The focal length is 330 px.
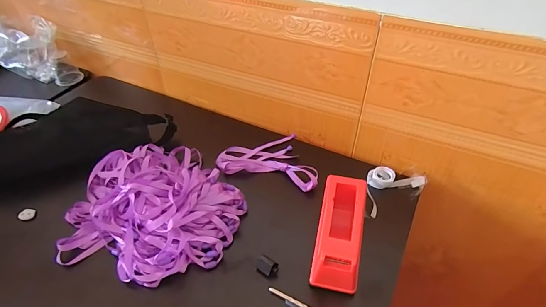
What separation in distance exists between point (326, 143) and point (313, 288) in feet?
0.985

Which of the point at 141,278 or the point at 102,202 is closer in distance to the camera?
the point at 141,278

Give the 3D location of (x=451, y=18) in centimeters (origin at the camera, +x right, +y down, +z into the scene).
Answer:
(23.5, -17.8, 43.7)

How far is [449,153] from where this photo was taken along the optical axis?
56.2 centimetres

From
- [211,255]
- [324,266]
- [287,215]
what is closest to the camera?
[324,266]

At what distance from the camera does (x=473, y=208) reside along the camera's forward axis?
23.81 inches

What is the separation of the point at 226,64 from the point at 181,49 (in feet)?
0.337

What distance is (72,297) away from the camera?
46.0cm

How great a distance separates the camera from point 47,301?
0.462 metres

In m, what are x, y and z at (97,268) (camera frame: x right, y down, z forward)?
(-0.247, 0.162, 0.464)

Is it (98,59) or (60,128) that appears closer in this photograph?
(60,128)

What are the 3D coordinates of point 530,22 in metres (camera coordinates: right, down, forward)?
(0.314, -0.161, 0.405)

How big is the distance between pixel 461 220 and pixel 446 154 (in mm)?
156

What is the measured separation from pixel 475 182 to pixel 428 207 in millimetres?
101

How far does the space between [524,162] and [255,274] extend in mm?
447

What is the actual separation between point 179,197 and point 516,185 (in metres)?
0.542

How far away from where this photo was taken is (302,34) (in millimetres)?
540

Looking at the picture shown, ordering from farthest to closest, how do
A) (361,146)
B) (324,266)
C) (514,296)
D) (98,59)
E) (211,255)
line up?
(98,59) > (514,296) > (361,146) > (211,255) > (324,266)

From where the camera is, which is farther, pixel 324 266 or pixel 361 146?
pixel 361 146

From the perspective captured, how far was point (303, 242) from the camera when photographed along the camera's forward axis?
507 mm

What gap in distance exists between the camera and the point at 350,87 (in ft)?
1.836

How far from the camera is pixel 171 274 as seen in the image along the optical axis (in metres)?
0.441

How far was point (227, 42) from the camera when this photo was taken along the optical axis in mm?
624
